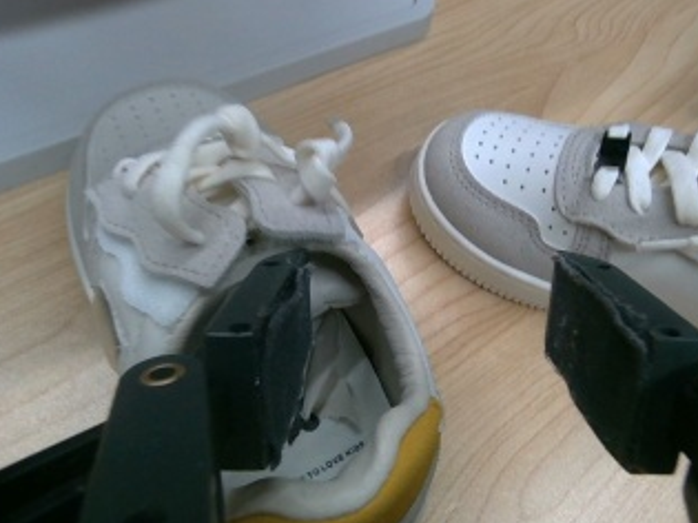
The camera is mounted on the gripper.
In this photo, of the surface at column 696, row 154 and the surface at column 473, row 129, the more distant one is the surface at column 473, row 129.
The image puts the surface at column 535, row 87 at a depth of 23.4 centimeters.
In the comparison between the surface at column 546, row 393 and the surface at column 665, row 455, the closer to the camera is the surface at column 665, row 455.
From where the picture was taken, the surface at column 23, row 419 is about 14.4 centimeters away.
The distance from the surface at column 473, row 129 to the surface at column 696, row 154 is 6.9 centimeters.
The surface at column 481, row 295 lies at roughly 17.6 centimeters from the camera.
